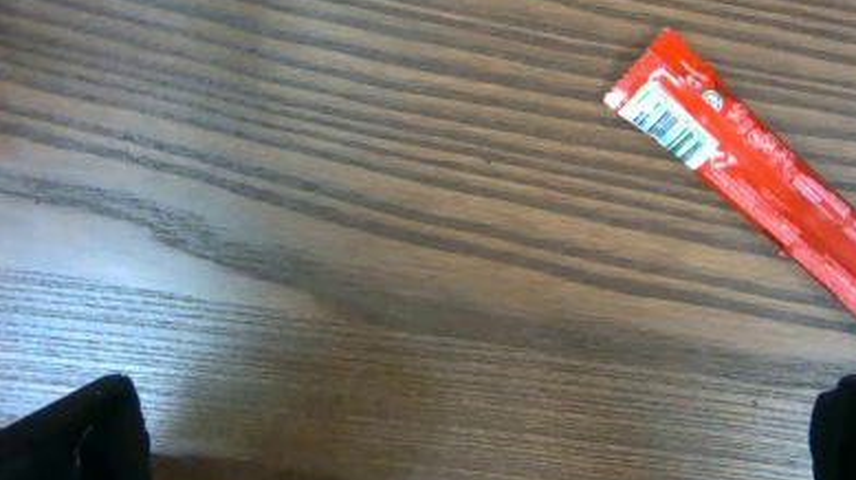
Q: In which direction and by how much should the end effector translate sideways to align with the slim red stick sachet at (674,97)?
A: About 2.5 in right.
